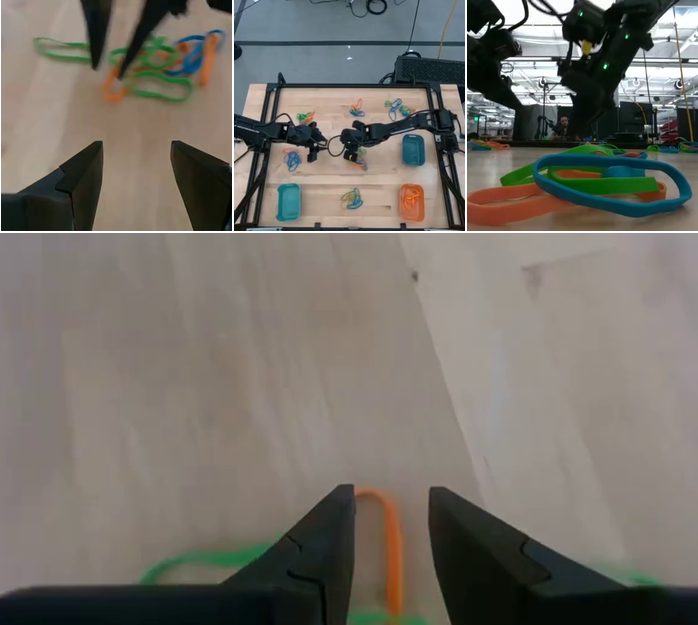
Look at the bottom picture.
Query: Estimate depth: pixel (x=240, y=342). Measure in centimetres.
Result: about 15.4cm
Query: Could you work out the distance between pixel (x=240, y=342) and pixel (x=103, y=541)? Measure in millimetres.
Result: about 86mm
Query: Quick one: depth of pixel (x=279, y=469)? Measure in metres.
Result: about 0.145m
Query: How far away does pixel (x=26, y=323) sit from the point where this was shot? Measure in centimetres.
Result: about 15.2cm
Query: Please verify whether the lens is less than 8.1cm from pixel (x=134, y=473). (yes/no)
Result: no
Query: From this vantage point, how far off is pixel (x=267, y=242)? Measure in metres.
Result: about 0.164m
